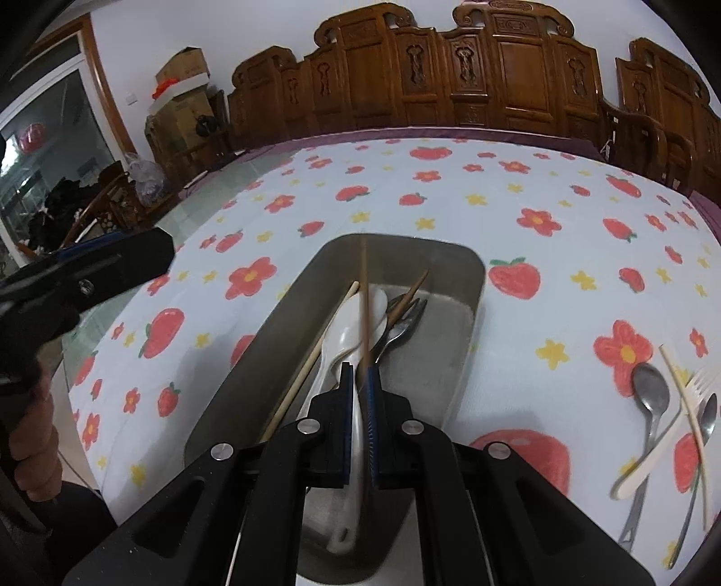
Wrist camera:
**Does the gap between the lens and pixel column 254, row 389 exceed 20 cm? Reply YES or NO.**
NO.

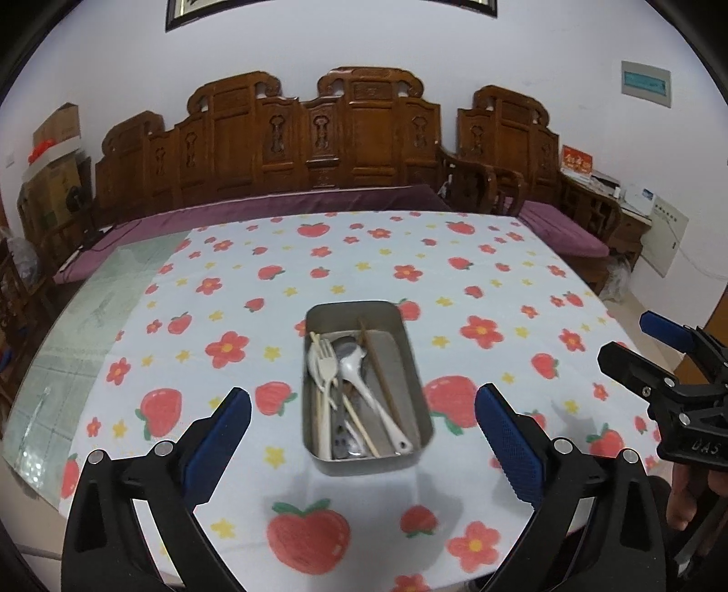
**Does the gap between the lens and pixel column 193, row 245 exceed 40 cm? Reply YES or NO.**
YES.

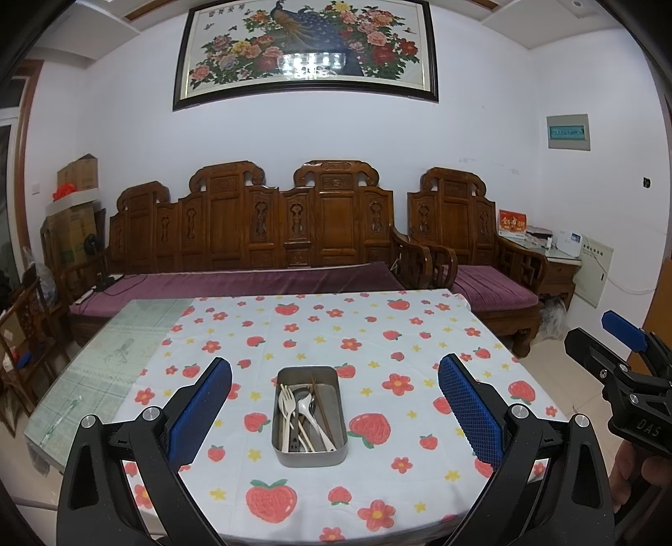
**Does the gap between the lens and pixel column 212, row 139 exceed 60 cm? Reply YES or NO.**
YES.

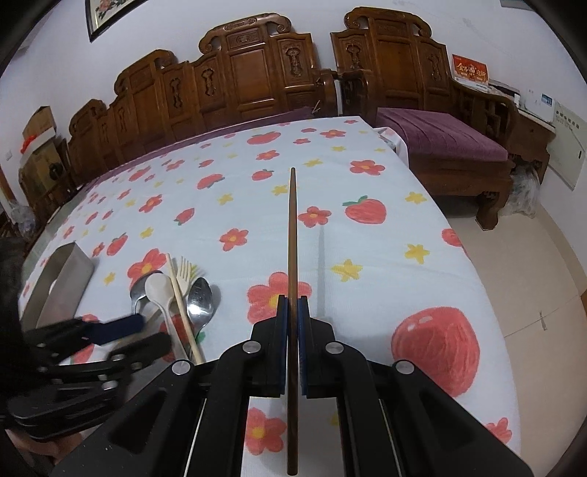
**Does the gap between the lens and pixel column 258, row 170 exceed 70 cm? Reply YES or NO.**
NO.

